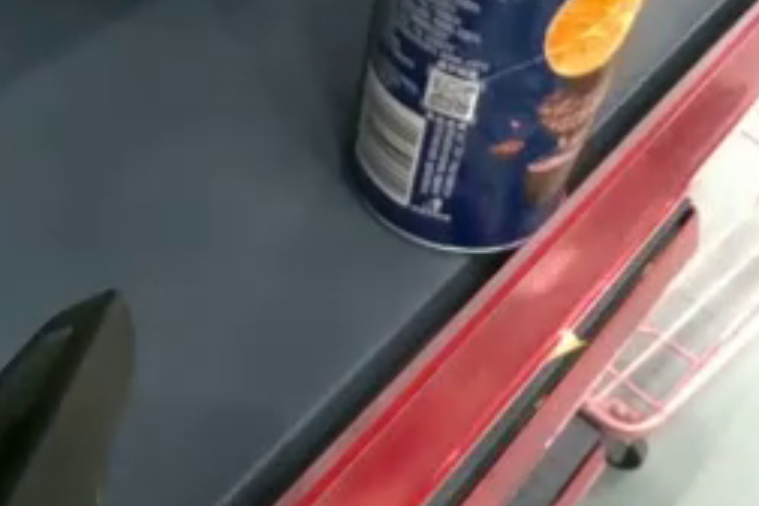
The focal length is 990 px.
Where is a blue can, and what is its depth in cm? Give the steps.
Location: (510, 25)
Endpoints: (376, 3), (626, 41)
Span in the image = sqrt((626 - 376)^2 + (41 - 3)^2) = 253 px
True span ≈ 6.0 cm
Distance = focal length * true span / span in the image = 990 * 6.0 / 253 = 23.5 cm
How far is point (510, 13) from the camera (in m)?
0.215
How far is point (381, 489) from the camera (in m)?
0.258
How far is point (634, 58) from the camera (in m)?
0.329
